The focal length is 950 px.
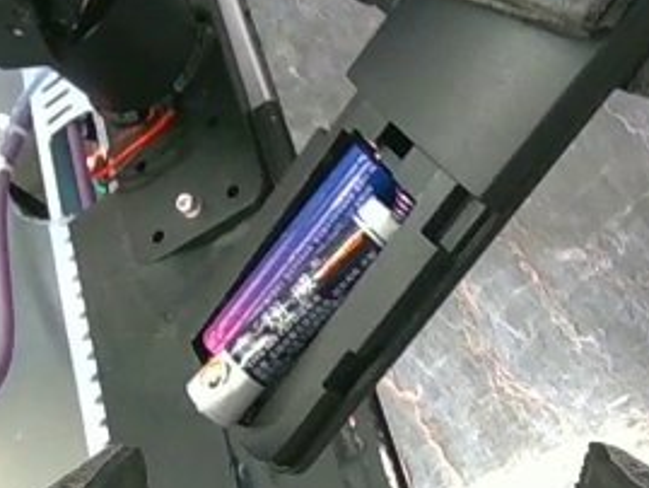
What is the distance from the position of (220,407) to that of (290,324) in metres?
0.017

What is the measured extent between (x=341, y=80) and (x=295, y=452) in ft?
0.920

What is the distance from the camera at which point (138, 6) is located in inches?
15.96

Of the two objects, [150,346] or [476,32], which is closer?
[476,32]

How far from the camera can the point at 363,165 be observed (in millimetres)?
148

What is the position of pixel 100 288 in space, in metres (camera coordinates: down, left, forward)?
(0.021, 0.100, 0.430)

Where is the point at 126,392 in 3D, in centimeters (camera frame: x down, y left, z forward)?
(6.3, 8.3, 39.9)

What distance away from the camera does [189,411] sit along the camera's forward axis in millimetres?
380

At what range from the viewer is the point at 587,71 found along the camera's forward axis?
0.419ft

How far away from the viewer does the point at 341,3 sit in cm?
42.8

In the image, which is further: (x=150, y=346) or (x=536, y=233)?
(x=150, y=346)

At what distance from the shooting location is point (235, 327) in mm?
154

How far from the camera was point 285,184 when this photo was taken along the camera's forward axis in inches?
6.26

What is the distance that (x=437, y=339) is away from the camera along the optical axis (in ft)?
1.116

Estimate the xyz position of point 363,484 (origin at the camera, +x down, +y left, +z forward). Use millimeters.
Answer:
(86, -14, 331)

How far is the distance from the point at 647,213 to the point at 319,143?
0.649ft

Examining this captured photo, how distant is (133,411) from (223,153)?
0.116m

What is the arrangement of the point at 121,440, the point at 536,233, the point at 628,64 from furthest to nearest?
the point at 121,440 > the point at 536,233 > the point at 628,64

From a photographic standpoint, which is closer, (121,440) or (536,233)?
(536,233)

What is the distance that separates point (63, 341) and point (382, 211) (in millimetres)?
317

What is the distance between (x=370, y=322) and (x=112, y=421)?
0.923 ft

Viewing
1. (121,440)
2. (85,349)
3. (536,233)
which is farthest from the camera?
(85,349)

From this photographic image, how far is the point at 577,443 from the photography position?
11.82 inches
